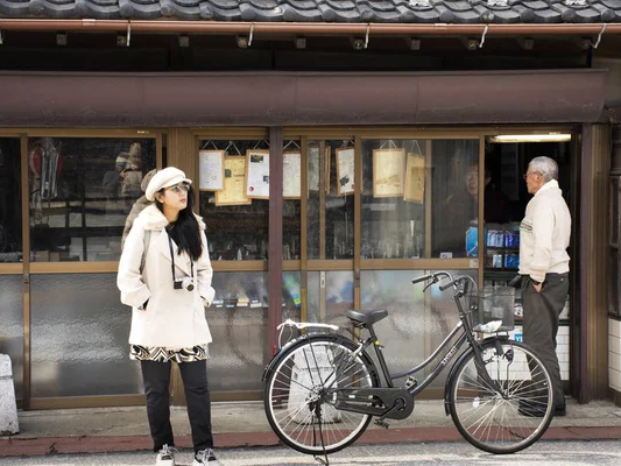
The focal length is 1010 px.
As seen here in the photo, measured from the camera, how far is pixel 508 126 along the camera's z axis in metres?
9.40

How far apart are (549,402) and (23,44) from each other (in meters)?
5.30

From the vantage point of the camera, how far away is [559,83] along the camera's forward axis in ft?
29.5

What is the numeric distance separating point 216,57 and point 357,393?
3.42m

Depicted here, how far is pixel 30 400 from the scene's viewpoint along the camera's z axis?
903cm

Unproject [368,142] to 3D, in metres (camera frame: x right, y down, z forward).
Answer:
(0.54, -0.84, 9.41)

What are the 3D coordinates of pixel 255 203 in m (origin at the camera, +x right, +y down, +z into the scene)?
(-0.51, -0.28, 9.34)

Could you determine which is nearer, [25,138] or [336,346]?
[336,346]

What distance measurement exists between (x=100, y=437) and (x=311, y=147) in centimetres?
321

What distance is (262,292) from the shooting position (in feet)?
30.7

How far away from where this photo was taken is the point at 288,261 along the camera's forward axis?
9.34 metres

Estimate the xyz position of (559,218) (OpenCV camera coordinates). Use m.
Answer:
(2.17, -0.13, 8.76)

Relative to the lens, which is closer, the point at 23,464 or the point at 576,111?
the point at 23,464

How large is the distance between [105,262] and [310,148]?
84.4 inches

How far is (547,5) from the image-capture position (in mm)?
8353

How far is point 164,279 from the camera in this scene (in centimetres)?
685

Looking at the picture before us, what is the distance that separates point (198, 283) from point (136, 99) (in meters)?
2.29

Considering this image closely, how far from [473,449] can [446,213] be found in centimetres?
255

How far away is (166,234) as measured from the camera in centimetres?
693

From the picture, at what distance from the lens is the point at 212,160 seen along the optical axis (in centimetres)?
926
